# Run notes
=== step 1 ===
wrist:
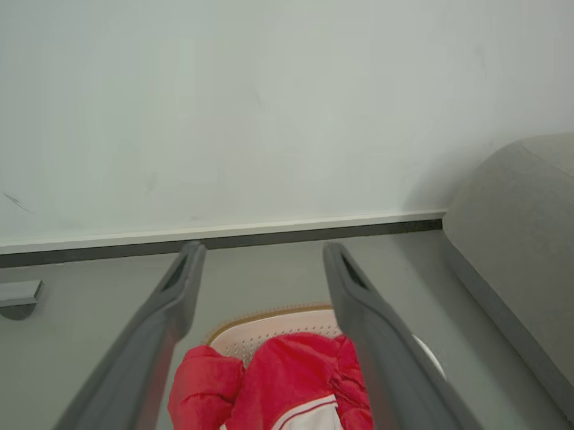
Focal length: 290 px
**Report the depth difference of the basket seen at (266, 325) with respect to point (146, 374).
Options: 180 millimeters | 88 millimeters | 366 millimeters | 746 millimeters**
366 millimeters

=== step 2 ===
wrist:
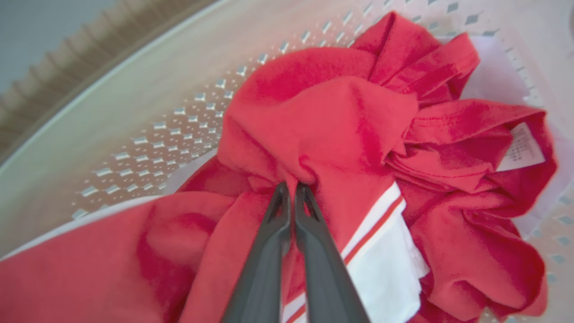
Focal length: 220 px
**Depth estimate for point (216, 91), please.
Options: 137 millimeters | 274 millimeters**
137 millimeters

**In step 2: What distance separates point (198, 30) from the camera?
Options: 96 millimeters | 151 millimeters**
96 millimeters

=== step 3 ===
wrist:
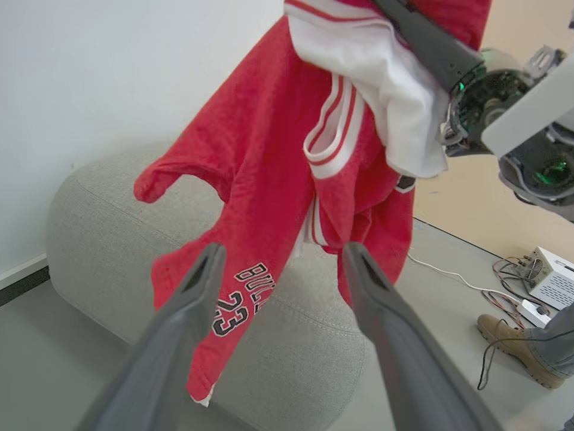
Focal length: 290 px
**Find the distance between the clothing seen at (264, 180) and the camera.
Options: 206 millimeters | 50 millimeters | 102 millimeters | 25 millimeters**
206 millimeters

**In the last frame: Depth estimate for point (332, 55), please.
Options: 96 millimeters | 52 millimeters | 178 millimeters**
178 millimeters

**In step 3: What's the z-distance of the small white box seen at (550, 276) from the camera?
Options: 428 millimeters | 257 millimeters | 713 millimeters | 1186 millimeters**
1186 millimeters

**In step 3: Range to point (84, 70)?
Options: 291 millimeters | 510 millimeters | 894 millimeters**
510 millimeters

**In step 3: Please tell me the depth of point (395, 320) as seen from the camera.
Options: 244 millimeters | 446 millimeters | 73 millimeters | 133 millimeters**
73 millimeters

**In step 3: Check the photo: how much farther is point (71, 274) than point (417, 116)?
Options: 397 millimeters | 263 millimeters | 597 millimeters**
263 millimeters

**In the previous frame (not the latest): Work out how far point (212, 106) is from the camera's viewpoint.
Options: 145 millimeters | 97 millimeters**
145 millimeters

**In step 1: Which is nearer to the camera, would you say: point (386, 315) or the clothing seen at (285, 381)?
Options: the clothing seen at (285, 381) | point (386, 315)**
point (386, 315)

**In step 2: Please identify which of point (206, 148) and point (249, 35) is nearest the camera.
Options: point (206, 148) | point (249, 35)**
point (249, 35)

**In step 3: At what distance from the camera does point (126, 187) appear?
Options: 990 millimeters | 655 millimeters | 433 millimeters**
433 millimeters

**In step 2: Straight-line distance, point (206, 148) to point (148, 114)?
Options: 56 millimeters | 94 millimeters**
56 millimeters

